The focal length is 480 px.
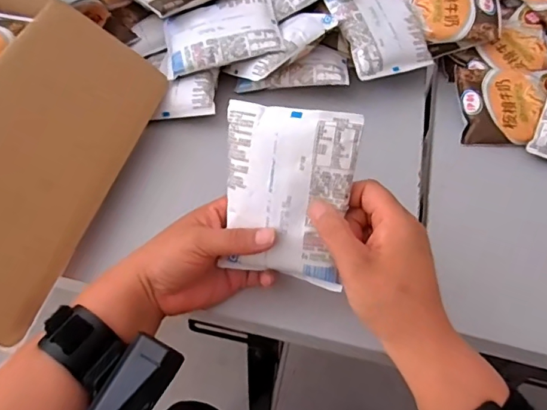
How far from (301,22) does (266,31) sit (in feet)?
0.151

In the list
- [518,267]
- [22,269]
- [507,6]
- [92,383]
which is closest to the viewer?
[92,383]

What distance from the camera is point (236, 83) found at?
55.7 cm

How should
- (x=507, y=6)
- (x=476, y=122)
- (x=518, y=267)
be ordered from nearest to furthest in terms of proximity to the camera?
(x=518, y=267) < (x=476, y=122) < (x=507, y=6)

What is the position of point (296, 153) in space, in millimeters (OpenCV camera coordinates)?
(17, -36, 335)

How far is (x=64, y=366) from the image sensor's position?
12.41 inches

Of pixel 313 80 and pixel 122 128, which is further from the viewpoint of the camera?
pixel 313 80

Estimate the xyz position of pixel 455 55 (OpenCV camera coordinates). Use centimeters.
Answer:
(22.1, -18.1, 57.0)

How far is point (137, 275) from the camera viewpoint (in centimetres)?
35.0

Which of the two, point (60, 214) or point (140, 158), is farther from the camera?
point (140, 158)

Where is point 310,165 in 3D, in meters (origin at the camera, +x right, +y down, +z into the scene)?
(0.026, -0.028, 0.335)

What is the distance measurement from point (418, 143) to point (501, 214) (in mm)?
111

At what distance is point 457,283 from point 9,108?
1.387ft

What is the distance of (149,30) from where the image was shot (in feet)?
1.899

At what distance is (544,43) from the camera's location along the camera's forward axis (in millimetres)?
547

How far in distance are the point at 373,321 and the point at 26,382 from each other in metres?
0.219

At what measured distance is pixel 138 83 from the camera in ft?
1.590

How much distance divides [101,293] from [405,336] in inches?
8.30

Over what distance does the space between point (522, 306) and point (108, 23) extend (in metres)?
0.549

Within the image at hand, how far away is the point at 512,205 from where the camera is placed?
0.475m

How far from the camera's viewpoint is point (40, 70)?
42.1cm

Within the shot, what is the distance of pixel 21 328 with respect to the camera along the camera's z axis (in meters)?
0.349

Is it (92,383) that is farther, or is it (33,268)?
(33,268)
